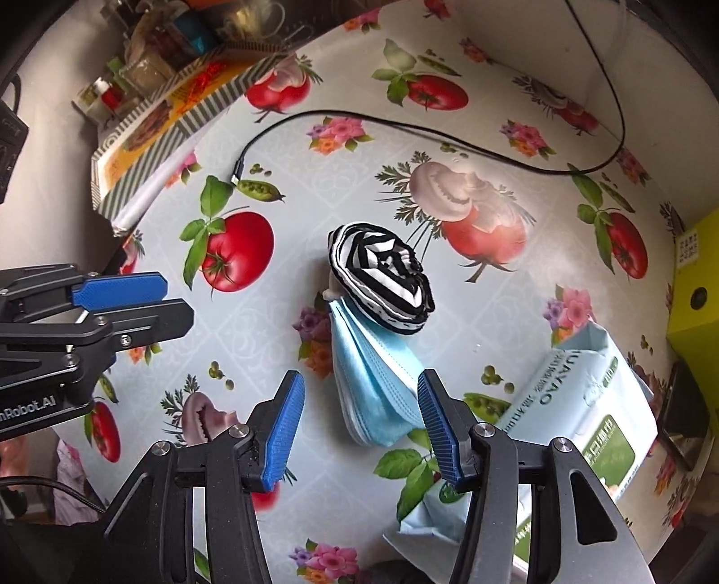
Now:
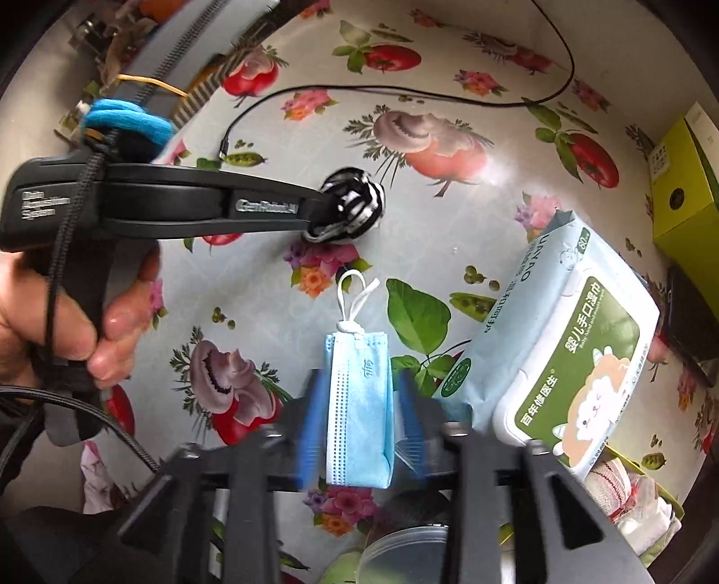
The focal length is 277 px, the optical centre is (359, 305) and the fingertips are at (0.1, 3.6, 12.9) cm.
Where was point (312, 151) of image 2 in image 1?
[337, 197]
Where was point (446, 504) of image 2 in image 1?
[421, 573]
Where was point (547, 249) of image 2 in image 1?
[573, 376]
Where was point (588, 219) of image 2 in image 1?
[610, 314]
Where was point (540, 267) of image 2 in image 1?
[563, 397]
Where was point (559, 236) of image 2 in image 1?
[588, 364]
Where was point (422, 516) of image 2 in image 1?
[401, 578]
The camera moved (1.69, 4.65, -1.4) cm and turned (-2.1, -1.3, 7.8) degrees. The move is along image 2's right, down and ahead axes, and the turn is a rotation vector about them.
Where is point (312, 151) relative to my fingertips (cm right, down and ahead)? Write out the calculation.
In image 1: (337, 197)
Lens distortion: too large to triangulate
Depth by eye: about 21.0 cm
Right of the camera: about -4.0 cm
Down from the camera: about -13.2 cm
From the fingertips = (right, down, depth) - fingertips = (-4.0, -13.2, 21.0) - (0.1, 3.6, 12.9) = (-4.1, -16.8, 8.1) cm
Would closing now pinch that exact spot? no
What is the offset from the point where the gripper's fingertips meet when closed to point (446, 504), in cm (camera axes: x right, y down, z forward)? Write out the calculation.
In image 1: (421, 573)
Lens distortion: too large to triangulate
Depth by eye: about 13.1 cm
Right of the camera: about 5.3 cm
Down from the camera: about 12.2 cm
From the fingertips = (right, down, depth) - fingertips = (5.3, 12.2, 13.1) - (0.1, 3.6, 12.9) = (5.2, 8.6, 0.2) cm
Would closing now pinch that exact spot? no
